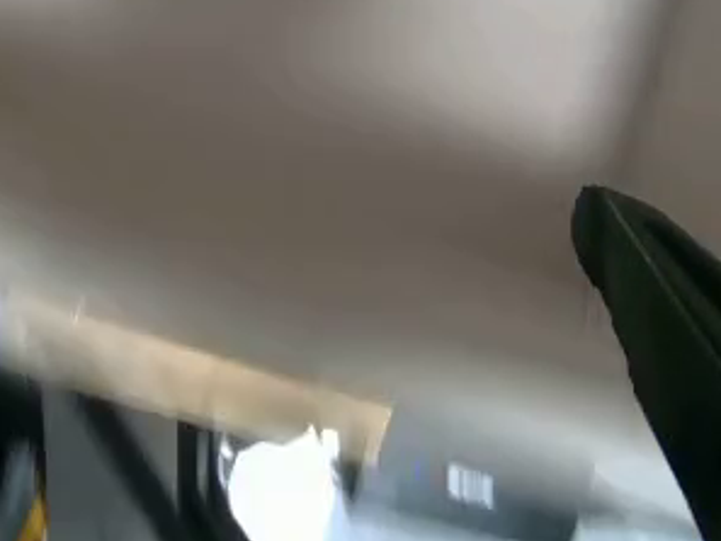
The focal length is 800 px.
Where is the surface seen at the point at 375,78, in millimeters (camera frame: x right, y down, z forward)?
(6, -92, 379)

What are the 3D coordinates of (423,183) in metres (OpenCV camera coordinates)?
(0.029, -0.042, 0.388)

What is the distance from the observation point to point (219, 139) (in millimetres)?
368

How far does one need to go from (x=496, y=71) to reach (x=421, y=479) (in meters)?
0.46

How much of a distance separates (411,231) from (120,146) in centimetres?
14.5

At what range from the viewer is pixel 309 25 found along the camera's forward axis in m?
0.37

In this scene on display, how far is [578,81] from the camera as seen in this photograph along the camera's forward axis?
1.290 feet

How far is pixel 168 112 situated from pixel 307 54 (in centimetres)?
7.2

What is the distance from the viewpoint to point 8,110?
347 mm

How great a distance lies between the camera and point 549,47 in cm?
39.0

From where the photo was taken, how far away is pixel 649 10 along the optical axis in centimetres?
38.7

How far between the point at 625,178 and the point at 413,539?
494 millimetres

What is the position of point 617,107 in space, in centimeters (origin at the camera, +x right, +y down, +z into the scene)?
(12.0, -7.8, 39.4)

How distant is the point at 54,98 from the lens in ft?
1.16

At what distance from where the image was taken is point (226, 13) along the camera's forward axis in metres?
0.37

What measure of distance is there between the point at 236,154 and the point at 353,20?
0.280 feet

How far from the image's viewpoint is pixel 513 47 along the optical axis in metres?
0.39
